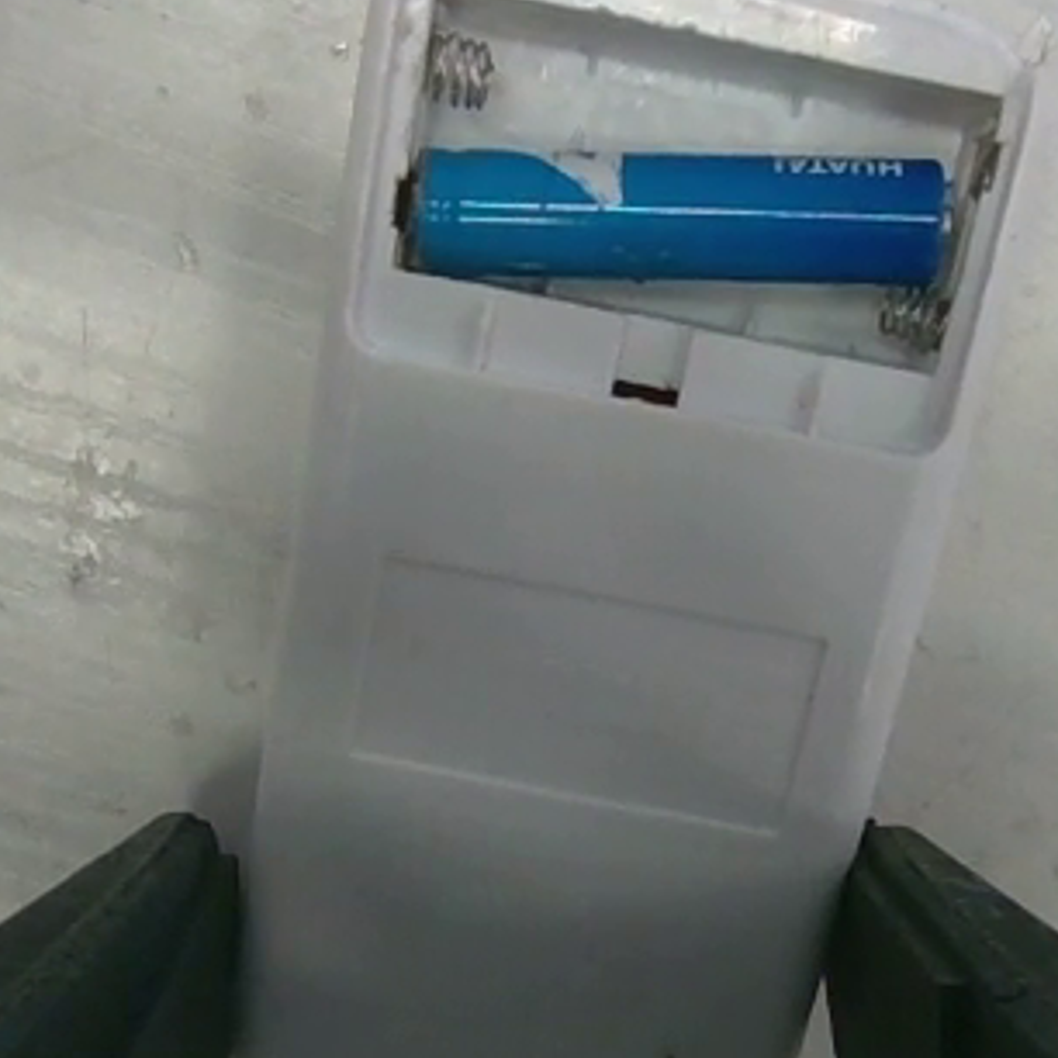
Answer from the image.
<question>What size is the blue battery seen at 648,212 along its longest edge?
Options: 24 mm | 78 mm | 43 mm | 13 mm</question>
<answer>43 mm</answer>
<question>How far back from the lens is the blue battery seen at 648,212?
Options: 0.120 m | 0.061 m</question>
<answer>0.120 m</answer>
